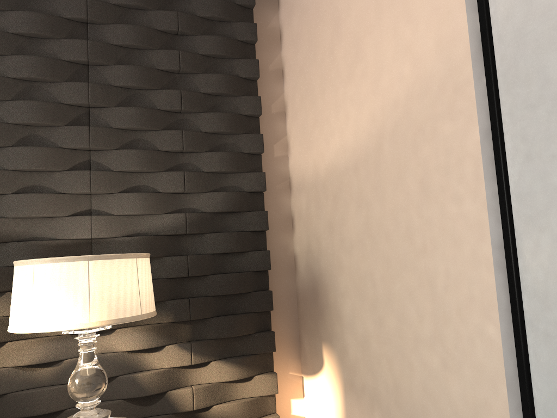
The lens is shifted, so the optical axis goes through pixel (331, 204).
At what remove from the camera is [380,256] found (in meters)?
1.71

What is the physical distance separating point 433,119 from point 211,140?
1314mm

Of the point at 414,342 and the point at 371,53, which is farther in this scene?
the point at 371,53

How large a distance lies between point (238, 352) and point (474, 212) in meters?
1.50

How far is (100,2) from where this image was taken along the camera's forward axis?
2212 mm

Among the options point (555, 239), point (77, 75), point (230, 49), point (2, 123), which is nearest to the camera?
point (555, 239)

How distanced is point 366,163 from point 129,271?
92 centimetres

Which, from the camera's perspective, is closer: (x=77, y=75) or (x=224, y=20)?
(x=77, y=75)

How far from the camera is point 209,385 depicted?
2.21 m

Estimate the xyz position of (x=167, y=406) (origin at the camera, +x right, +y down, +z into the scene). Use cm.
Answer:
(-73, 90, 213)

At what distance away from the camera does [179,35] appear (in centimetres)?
239

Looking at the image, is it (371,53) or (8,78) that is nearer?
(371,53)

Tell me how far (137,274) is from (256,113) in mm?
1116

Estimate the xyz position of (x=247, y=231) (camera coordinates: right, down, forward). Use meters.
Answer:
(-0.42, 0.13, 2.38)

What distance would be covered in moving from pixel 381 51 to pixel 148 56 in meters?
1.23

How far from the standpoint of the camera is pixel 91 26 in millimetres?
2217

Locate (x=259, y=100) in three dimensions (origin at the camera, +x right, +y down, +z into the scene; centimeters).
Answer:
(-37, -54, 248)

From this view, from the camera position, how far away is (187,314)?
219 cm

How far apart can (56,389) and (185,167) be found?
1.09 metres

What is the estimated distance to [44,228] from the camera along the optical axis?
2028 mm

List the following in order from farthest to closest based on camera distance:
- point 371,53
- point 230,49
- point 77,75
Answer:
point 230,49
point 77,75
point 371,53

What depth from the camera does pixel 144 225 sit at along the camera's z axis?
220 centimetres

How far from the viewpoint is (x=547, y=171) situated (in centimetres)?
111
